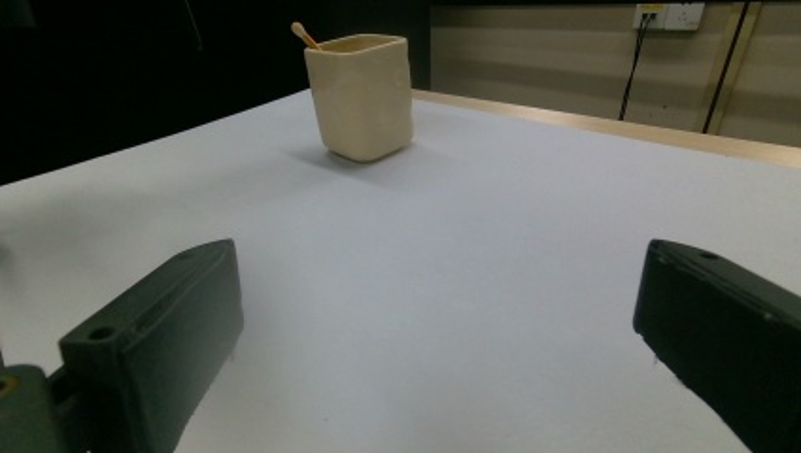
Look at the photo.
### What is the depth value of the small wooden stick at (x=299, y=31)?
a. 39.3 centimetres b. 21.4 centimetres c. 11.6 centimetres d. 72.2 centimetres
a. 39.3 centimetres

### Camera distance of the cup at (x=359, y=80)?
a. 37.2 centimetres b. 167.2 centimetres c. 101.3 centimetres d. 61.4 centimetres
a. 37.2 centimetres

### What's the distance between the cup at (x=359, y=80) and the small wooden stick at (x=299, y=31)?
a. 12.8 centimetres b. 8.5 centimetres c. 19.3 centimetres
b. 8.5 centimetres

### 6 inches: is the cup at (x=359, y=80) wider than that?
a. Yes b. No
b. No

